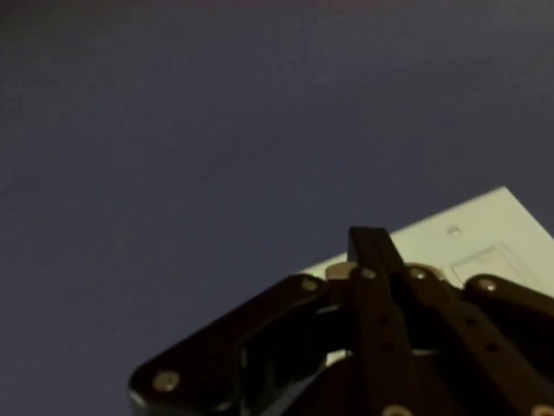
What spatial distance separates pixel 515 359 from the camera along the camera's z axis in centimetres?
8.2

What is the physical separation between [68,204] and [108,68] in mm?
170

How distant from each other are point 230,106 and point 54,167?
0.15 meters

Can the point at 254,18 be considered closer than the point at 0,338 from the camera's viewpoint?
No

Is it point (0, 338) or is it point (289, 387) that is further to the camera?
point (0, 338)

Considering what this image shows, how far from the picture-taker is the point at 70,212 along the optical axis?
30.5cm

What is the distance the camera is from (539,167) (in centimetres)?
23.9

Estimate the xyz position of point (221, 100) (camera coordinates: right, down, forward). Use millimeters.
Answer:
(-44, -87, 344)

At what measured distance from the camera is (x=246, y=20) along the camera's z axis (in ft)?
1.38

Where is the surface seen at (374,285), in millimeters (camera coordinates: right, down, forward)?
(28, 22, 119)

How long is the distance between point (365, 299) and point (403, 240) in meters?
0.13

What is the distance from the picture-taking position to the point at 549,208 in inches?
8.75

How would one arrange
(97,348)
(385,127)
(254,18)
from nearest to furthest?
1. (97,348)
2. (385,127)
3. (254,18)

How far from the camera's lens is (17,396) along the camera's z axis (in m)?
0.23

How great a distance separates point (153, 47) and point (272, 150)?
211mm

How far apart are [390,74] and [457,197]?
0.12 metres

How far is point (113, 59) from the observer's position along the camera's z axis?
42.7cm

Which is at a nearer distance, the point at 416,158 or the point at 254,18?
the point at 416,158

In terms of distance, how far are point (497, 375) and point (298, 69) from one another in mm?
308

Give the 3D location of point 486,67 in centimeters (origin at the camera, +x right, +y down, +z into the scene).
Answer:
(15.0, -10.0, 29.8)

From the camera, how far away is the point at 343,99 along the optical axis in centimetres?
31.1

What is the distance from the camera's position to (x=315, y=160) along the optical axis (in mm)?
281

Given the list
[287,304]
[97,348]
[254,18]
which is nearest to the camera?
[287,304]
